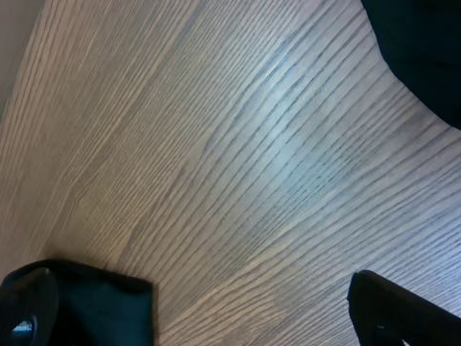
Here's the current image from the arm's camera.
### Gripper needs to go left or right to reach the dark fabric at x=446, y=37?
Right.

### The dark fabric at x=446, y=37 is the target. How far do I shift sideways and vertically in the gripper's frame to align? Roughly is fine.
17 centimeters to the right, 7 centimeters up.

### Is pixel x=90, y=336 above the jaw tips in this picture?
No.

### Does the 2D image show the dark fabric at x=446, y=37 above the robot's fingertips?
Yes.

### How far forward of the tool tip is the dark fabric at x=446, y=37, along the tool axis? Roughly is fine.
Roughly 17 centimeters.

